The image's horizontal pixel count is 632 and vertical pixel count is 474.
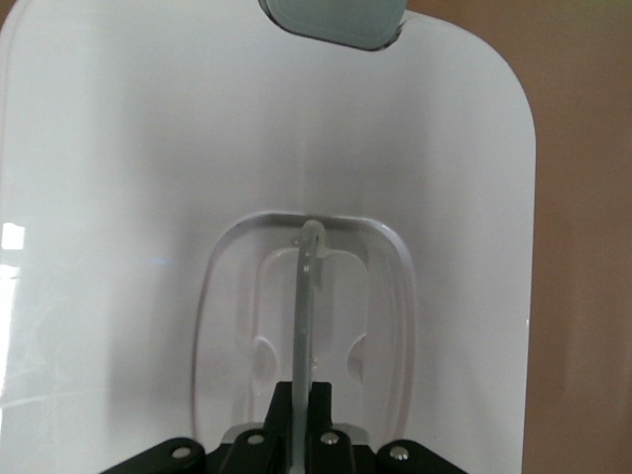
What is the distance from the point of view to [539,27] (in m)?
0.388

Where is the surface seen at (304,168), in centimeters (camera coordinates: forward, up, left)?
(18.9, 3.0, 0.5)

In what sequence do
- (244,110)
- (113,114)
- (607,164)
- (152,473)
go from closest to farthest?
(152,473)
(113,114)
(244,110)
(607,164)

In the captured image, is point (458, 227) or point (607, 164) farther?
point (607, 164)

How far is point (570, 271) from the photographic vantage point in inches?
16.01

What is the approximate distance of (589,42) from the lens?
409 millimetres

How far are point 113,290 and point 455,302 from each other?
150 millimetres

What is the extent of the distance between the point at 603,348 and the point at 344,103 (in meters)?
0.409

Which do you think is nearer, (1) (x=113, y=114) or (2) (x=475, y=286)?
(1) (x=113, y=114)

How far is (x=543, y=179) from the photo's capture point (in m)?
0.392

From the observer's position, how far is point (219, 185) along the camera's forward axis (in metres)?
0.179

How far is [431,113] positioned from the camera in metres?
0.196

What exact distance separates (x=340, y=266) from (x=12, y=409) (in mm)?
132

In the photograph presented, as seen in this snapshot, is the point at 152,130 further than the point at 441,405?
No

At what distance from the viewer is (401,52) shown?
7.58 inches

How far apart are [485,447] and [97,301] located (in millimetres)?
186

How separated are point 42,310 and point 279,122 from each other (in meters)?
0.116

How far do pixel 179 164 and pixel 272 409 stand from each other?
0.337 feet

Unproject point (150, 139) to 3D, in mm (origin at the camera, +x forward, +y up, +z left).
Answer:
(168, 38, 65)

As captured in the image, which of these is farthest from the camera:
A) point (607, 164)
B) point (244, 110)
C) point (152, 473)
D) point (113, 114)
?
point (607, 164)

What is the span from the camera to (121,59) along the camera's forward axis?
6.20 inches

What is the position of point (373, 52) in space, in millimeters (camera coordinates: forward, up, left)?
(191, 84, -26)

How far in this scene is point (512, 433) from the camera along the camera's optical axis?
0.201 metres
